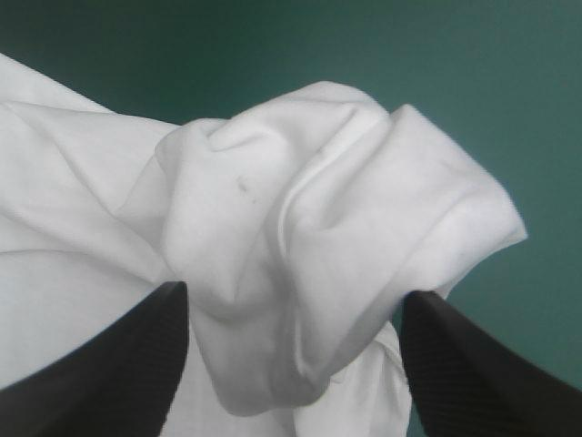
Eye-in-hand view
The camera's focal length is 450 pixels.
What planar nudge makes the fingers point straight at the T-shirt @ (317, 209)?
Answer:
right by 0.2 inches; up by 1.1 inches
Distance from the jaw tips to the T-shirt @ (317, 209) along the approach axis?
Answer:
about 0.4 inches
